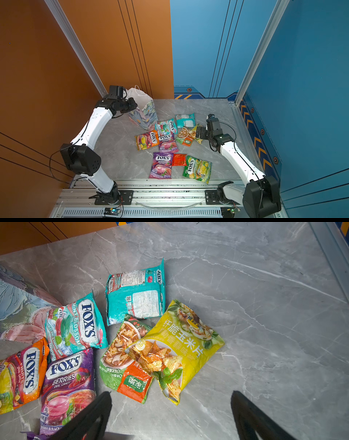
How long is a straight line from the fingertips to the yellow chip bag at (181, 343), in cm? -> Around 12.0 cm.
How long is a straight line from the fingertips to the green-orange packet at (124, 369), in cm? -> Around 18.1 cm.
